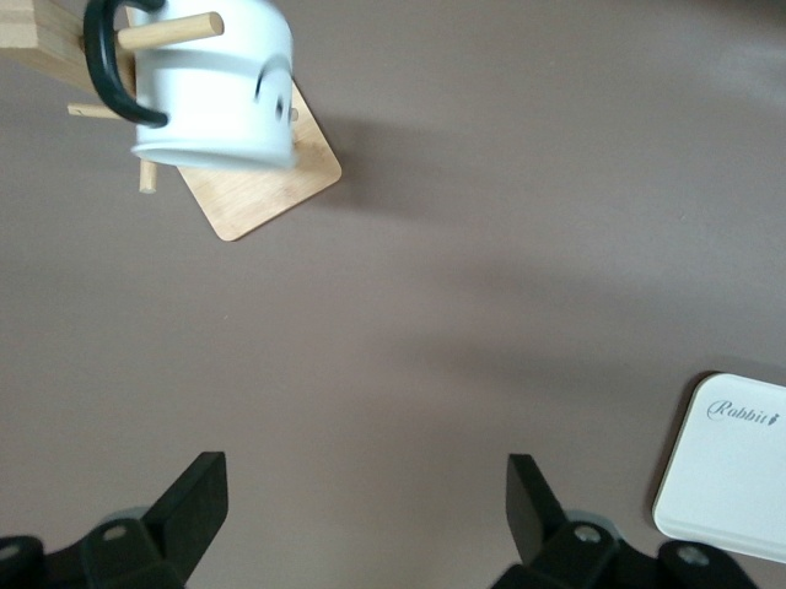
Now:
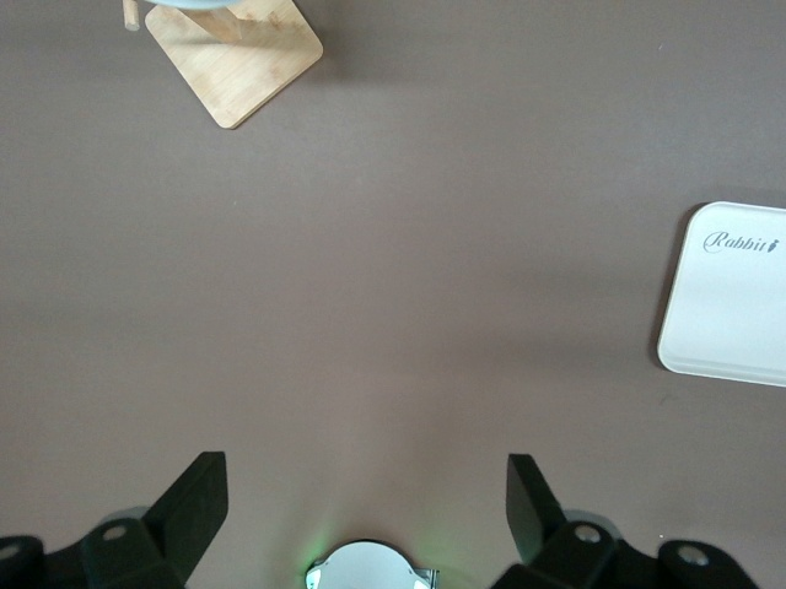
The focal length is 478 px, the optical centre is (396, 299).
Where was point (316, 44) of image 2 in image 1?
[335, 167]
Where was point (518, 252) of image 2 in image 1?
[523, 400]
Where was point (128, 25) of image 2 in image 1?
[144, 188]
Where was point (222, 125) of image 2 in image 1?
[223, 237]
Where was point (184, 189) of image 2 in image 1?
[172, 297]
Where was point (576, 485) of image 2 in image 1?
out of view
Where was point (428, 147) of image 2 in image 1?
[441, 285]
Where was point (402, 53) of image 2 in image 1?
[424, 188]
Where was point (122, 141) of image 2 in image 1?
[108, 239]
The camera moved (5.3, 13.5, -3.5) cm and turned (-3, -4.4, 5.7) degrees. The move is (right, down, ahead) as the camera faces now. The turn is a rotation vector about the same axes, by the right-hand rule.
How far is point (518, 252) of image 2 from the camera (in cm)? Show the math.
Match in image 1: (523, 400)
Lens distortion: small
With the camera's turn undone = (523, 400) rotated by (3, 4.4, -5.7) degrees = (570, 361)
Disparity in y = 361 − 252 = 109 px
Pixels from centre = 361 − 299 = 62 px
Depth = (focal length × move down − pixels from centre × move ahead) / disparity = (478 × 13.5 − 62 × (-3.5)) / 109 = (6453 − (-217)) / 109 = 6670 / 109 = 61.2 cm
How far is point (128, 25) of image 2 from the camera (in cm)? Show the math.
Match in image 1: (144, 188)
Lens distortion: small
With the camera's turn undone = (144, 188) rotated by (3, 4.4, -5.7) degrees = (176, 189)
Disparity in y = 189 − 25 = 164 px
Pixels from centre = 189 − 299 = -110 px
Depth = (focal length × move down − pixels from centre × move ahead) / disparity = (478 × 13.5 − (-110) × (-3.5)) / 164 = (6453 − 385) / 164 = 6068 / 164 = 37.0 cm
